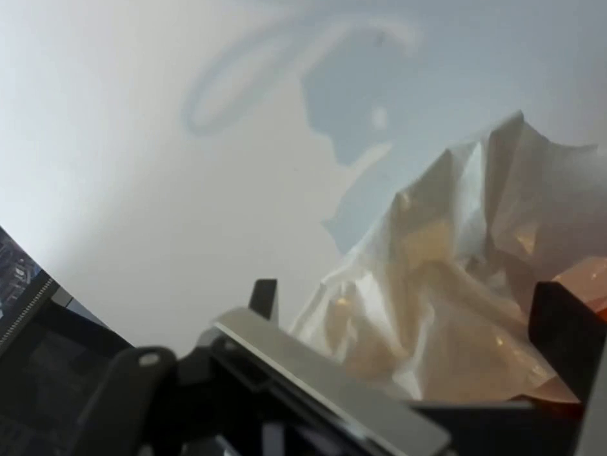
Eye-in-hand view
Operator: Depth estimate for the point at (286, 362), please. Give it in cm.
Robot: Roughly 9.8 centimetres.
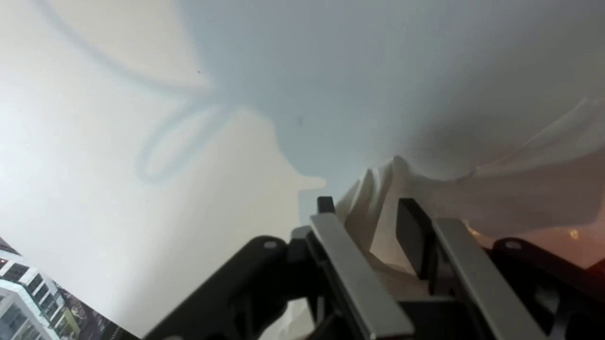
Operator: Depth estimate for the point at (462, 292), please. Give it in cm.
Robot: Roughly 10.0 centimetres.
